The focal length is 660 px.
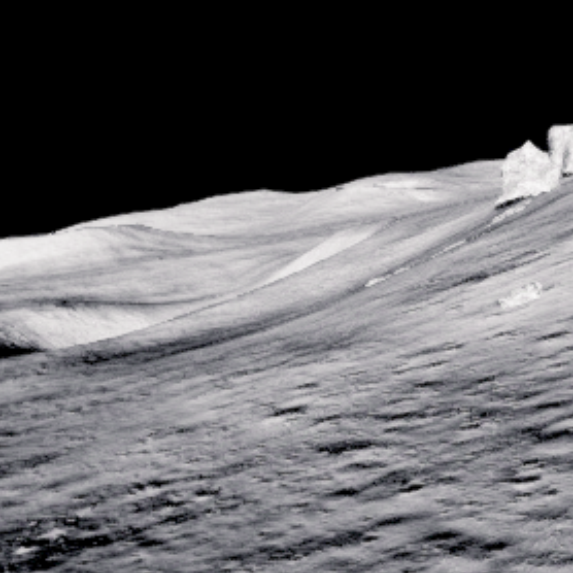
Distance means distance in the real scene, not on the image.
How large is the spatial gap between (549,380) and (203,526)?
10158mm

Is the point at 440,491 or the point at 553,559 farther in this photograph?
the point at 440,491

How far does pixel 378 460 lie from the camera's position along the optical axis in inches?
644

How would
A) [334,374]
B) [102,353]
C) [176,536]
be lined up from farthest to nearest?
1. [102,353]
2. [334,374]
3. [176,536]

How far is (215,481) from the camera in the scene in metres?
18.9

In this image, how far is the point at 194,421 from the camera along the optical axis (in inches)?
1073

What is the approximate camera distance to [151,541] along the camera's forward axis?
52.1 feet

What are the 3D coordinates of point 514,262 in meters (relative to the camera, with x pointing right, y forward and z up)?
(12.35, 35.32, 1.40)

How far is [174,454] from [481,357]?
1104 cm

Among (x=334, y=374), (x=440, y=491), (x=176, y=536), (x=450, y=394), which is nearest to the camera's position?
(x=440, y=491)

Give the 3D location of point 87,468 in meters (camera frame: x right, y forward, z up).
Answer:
(-6.93, 24.70, -6.60)

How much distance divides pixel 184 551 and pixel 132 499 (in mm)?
5311

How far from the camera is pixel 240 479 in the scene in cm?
1839

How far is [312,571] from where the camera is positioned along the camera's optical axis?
11761 millimetres

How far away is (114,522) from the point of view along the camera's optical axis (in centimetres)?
1802

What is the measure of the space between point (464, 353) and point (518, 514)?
40.9 ft

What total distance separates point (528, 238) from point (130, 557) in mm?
32397

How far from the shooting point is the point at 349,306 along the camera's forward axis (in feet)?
143

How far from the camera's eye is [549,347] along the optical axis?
67.4ft

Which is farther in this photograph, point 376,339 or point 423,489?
point 376,339

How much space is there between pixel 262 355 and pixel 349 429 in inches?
716

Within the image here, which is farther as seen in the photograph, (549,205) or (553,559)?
(549,205)

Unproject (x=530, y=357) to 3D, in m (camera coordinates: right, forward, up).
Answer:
(7.79, 20.23, -2.17)
